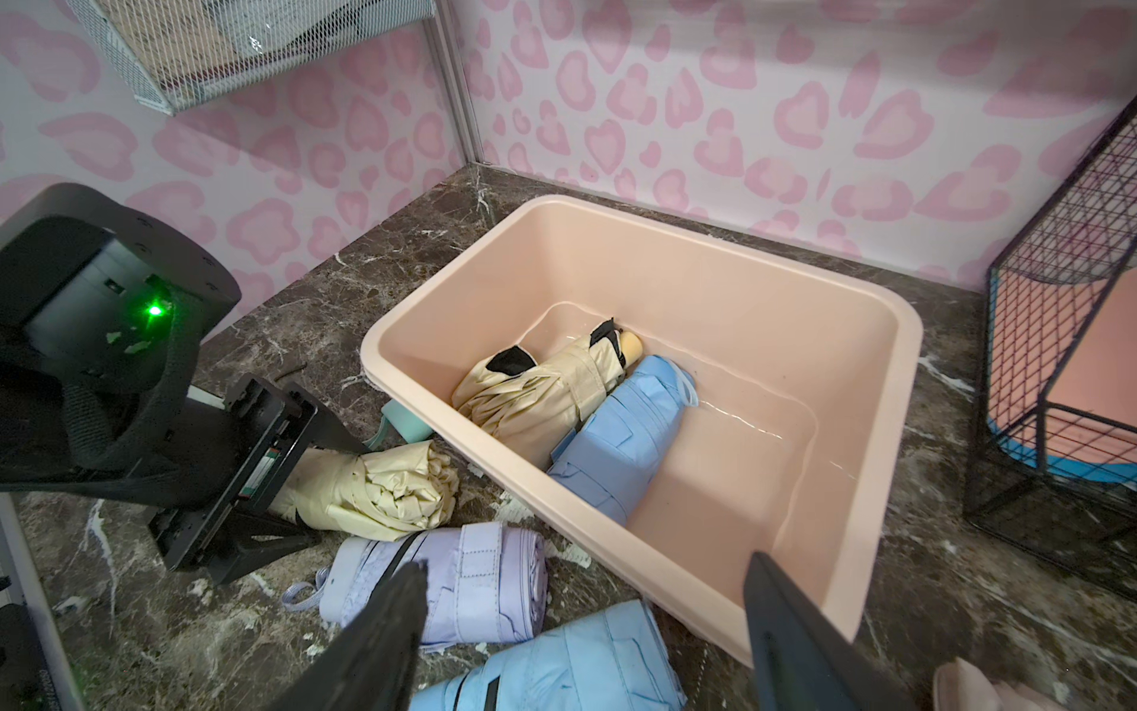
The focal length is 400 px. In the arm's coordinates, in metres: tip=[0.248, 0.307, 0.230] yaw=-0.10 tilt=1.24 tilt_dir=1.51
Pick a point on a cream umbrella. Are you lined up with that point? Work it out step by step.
Cream umbrella: pixel (382, 492)
Where the gripper would land, going straight down: (611, 693)
Gap right in the picture ≈ -0.156 m
Gap up in the picture ≈ 0.104 m
Picture right, in the arm's axes = (cos(yaw), sin(yaw)) = (cos(-0.10), sin(-0.10)) = (0.995, -0.100)
Picture up, in the arm's axes = (-sin(yaw), cos(yaw)) = (0.100, 0.995)
Move = gap right * picture right + gap up * picture up = -0.156 * (0.995, -0.100) + 0.104 * (0.100, 0.995) = (-0.145, 0.119) m
Goal = tip + move = (0.248, 0.307) + (-0.145, 0.119) = (0.103, 0.426) m
Distance to move = sqrt((-0.145)^2 + 0.119^2) = 0.188 m
Lined up (within 0.02 m)? 0.188 >= 0.02, so no
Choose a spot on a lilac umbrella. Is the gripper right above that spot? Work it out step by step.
Lilac umbrella: pixel (468, 579)
Where the gripper would land, going straight down: (611, 693)
Gap right in the picture ≈ -0.090 m
Gap up in the picture ≈ 0.055 m
Picture right, in the arm's axes = (cos(yaw), sin(yaw)) = (cos(-0.10), sin(-0.10)) = (0.995, -0.100)
Picture up, in the arm's axes = (-sin(yaw), cos(yaw)) = (0.100, 0.995)
Move = gap right * picture right + gap up * picture up = -0.090 * (0.995, -0.100) + 0.055 * (0.100, 0.995) = (-0.084, 0.064) m
Goal = tip + move = (0.248, 0.307) + (-0.084, 0.064) = (0.164, 0.371) m
Distance to move = sqrt((-0.084)^2 + 0.064^2) = 0.106 m
Lined up (within 0.02 m)? 0.106 >= 0.02, so no
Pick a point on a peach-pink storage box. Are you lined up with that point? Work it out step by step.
Peach-pink storage box: pixel (708, 290)
Where the gripper would land, going straight down: (611, 693)
Gap right in the picture ≈ 0.095 m
Gap up in the picture ≈ 0.223 m
Picture right, in the arm's axes = (cos(yaw), sin(yaw)) = (cos(-0.10), sin(-0.10)) = (0.995, -0.100)
Picture up, in the arm's axes = (-sin(yaw), cos(yaw)) = (0.100, 0.995)
Move = gap right * picture right + gap up * picture up = 0.095 * (0.995, -0.100) + 0.223 * (0.100, 0.995) = (0.117, 0.212) m
Goal = tip + move = (0.248, 0.307) + (0.117, 0.212) = (0.365, 0.519) m
Distance to move = sqrt(0.117^2 + 0.212^2) = 0.242 m
Lined up (within 0.02 m)? 0.242 >= 0.02, so no
